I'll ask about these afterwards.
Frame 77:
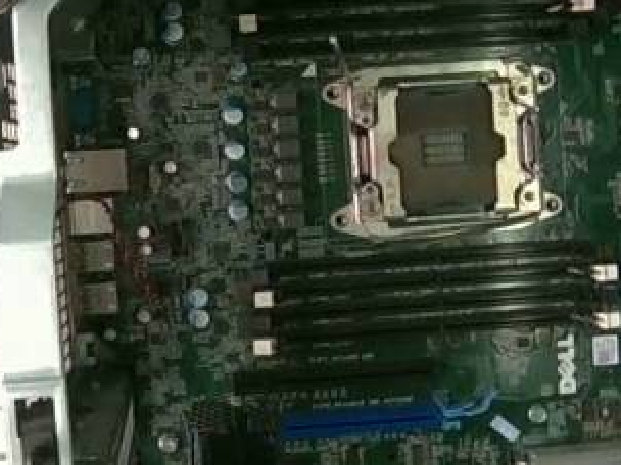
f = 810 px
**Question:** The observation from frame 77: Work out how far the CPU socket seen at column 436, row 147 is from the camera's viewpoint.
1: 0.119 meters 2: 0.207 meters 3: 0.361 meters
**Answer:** 3

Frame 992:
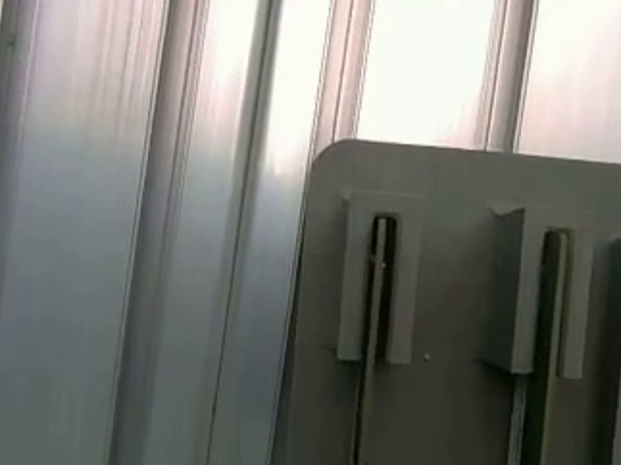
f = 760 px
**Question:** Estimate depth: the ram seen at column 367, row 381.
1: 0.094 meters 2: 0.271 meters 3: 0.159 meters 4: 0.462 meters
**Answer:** 3

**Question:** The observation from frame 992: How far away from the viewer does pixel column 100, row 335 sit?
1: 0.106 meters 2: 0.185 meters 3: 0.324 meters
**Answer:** 2

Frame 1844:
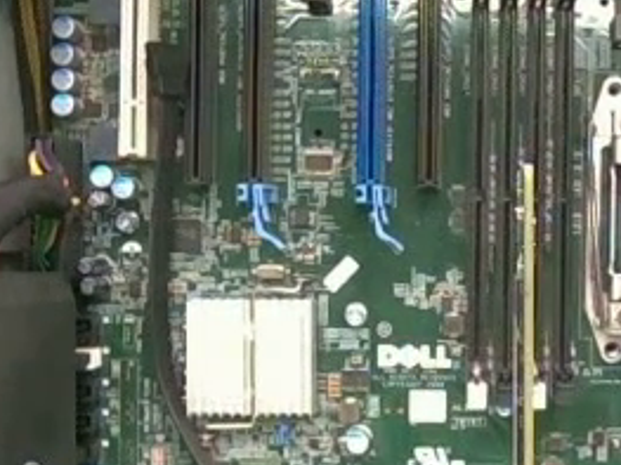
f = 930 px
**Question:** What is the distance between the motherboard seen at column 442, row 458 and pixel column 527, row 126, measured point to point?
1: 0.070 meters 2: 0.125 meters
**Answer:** 2

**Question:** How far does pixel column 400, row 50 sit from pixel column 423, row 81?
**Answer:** 0.015 meters

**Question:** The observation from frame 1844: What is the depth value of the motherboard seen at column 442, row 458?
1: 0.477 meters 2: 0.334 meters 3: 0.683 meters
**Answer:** 2

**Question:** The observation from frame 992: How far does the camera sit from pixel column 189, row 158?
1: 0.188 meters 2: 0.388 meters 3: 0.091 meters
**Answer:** 1

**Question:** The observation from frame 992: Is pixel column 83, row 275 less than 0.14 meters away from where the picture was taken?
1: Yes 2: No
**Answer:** 2

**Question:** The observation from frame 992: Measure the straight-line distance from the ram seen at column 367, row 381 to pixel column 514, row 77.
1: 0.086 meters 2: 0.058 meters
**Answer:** 1

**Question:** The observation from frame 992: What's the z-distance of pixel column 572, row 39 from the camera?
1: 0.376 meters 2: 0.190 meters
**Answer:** 2

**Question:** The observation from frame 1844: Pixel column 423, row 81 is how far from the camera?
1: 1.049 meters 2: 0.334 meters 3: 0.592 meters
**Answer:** 2

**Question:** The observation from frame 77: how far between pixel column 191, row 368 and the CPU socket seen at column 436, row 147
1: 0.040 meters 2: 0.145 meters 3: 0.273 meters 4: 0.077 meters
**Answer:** 2

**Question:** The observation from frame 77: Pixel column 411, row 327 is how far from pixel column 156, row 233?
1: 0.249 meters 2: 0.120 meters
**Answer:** 2

